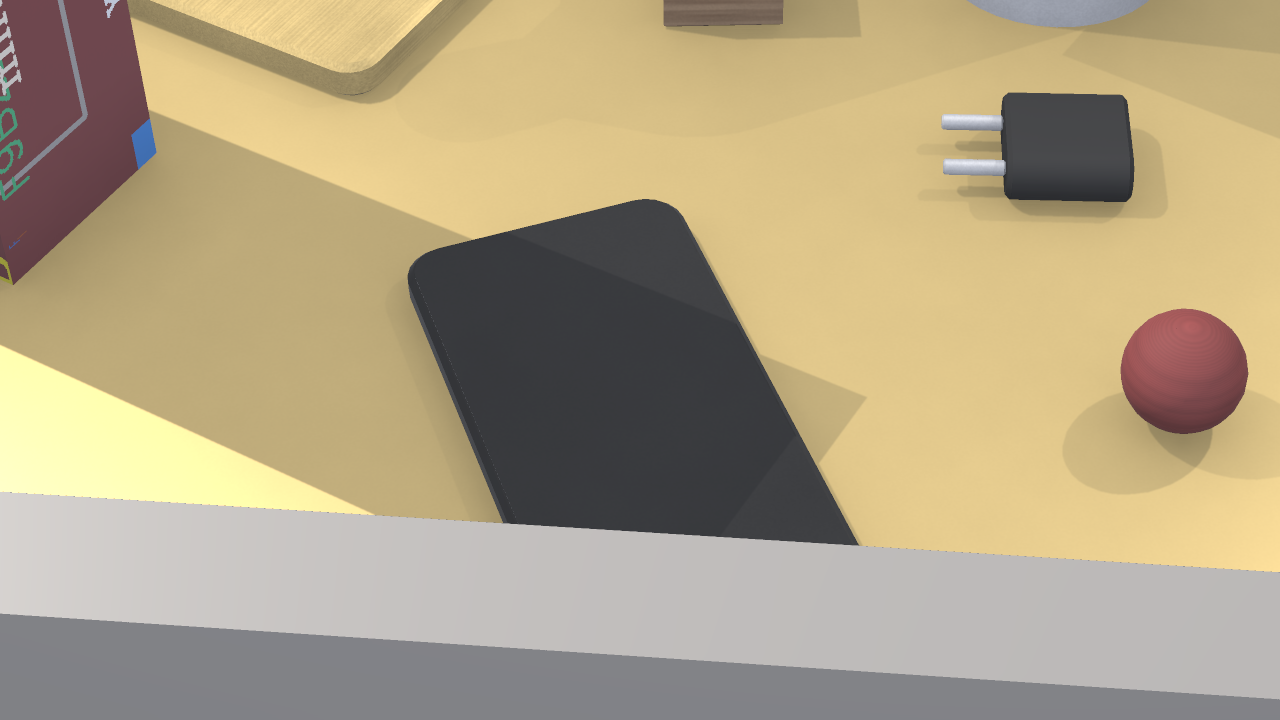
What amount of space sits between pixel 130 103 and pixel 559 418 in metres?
0.161

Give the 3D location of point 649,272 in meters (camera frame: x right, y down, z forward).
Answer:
(0.003, -0.023, 0.703)

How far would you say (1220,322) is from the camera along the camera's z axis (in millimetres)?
658

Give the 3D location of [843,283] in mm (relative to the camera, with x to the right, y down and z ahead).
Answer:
(54, -20, 711)

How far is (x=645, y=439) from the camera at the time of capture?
0.661 m

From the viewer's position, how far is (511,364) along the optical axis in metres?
0.680

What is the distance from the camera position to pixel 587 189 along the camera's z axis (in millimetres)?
739

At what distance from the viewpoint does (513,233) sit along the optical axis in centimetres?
71.5

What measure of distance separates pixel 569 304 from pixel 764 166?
0.083 meters

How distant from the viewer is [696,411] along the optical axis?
2.189 ft

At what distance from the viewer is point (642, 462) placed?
2.151ft

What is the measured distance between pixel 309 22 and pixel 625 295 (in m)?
0.145

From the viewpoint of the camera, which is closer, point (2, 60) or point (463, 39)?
point (2, 60)

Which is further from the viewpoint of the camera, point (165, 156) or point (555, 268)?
point (165, 156)

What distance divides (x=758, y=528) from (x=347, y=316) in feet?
0.443

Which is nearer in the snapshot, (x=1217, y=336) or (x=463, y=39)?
(x=1217, y=336)

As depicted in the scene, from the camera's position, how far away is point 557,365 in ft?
2.230

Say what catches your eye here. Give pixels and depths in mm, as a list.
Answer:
- ball [1184, 371]: 648 mm
